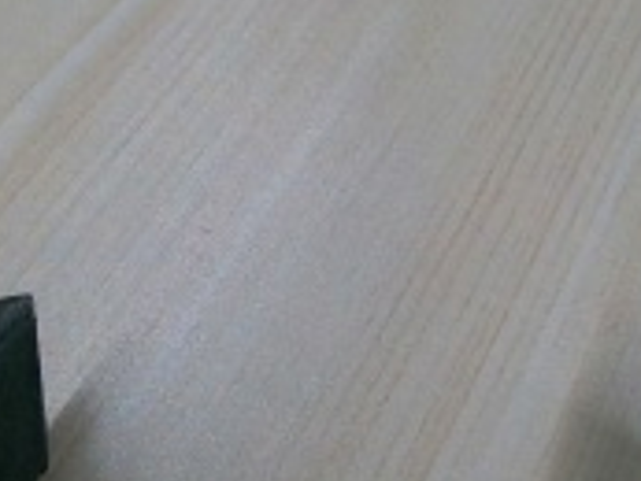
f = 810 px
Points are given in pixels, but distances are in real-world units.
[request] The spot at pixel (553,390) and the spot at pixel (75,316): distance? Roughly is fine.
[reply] 3 in
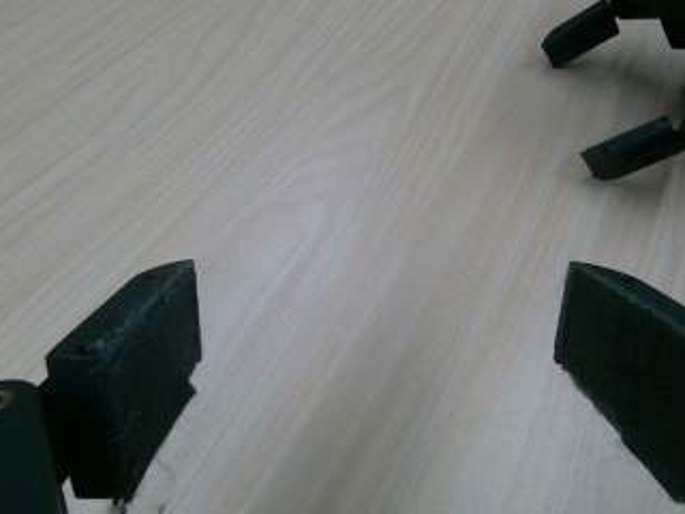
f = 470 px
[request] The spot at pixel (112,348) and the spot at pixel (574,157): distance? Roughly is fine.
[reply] 11 in
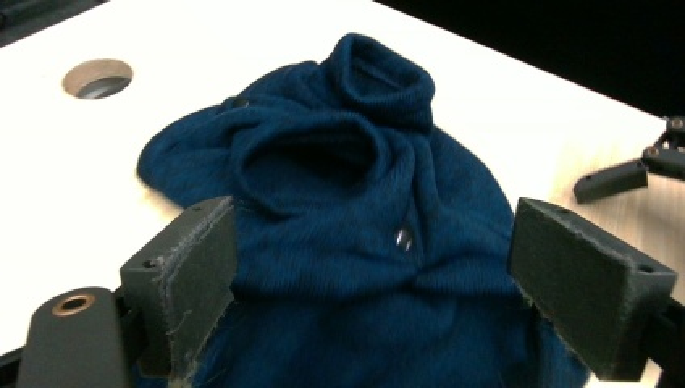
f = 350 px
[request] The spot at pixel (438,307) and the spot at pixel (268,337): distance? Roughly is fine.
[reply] 3 in
